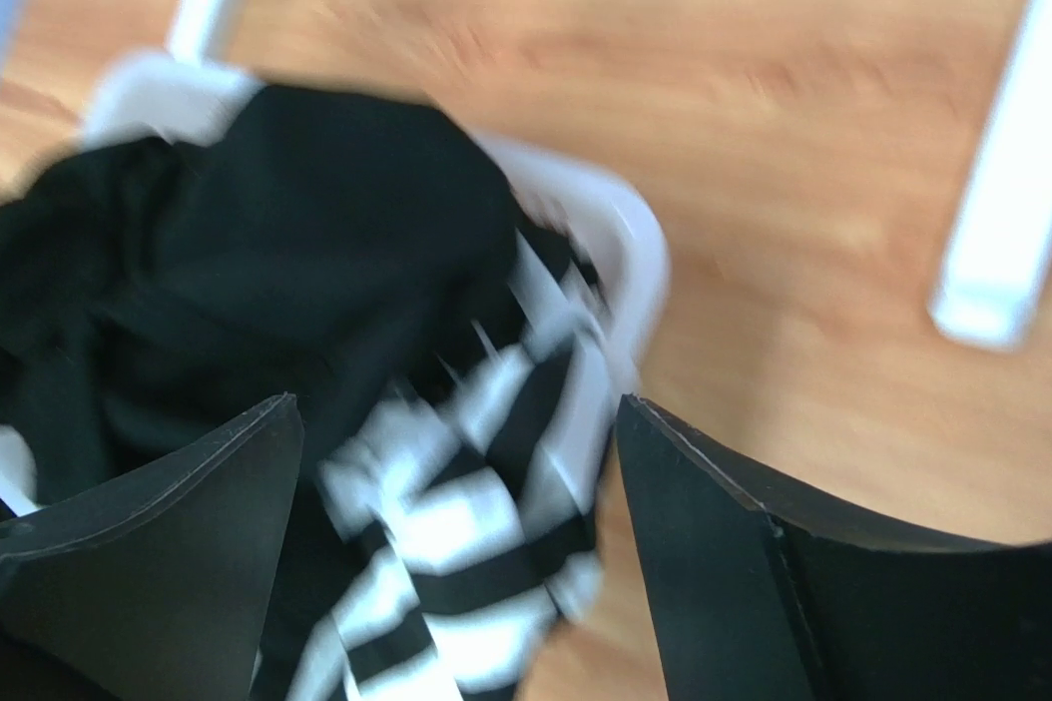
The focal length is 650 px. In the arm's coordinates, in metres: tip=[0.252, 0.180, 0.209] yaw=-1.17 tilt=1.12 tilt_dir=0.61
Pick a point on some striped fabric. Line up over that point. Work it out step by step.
Striped fabric: at (460, 479)
Spot straight below the gripper: (549, 429)
Offset right in the picture ≈ -0.026 m
Offset up in the picture ≈ -0.016 m
Picture right, in the arm's axes = (cos(yaw), sin(yaw)) = (cos(-1.17), sin(-1.17)) = (0.390, -0.921)
Picture up, in the arm's axes = (-sin(yaw), cos(yaw)) = (0.921, 0.390)
Move = offset right × picture right + offset up × picture up = -0.026 × (0.390, -0.921) + (-0.016) × (0.921, 0.390) = (-0.025, 0.018) m
Goal = tip + move = (0.252, 0.180) + (-0.025, 0.018) = (0.227, 0.198) m
Distance to move = √((-0.025)² + 0.018²) = 0.031 m
Lined up before the move (within 0.02 m)? 0.031 ≥ 0.02, so no
